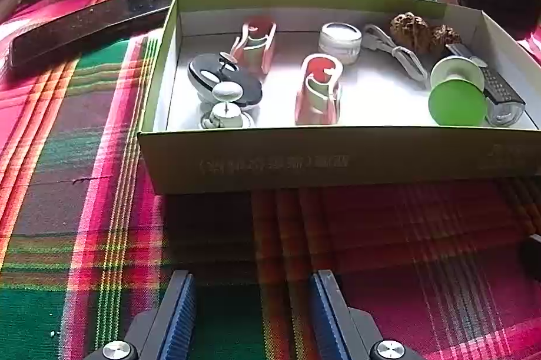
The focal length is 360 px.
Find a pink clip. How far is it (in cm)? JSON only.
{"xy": [318, 95], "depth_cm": 17.4}
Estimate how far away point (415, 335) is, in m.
0.12
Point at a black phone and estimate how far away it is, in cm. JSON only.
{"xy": [132, 13], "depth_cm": 25.9}
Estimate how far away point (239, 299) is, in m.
0.13
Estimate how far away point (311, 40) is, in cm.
23.6
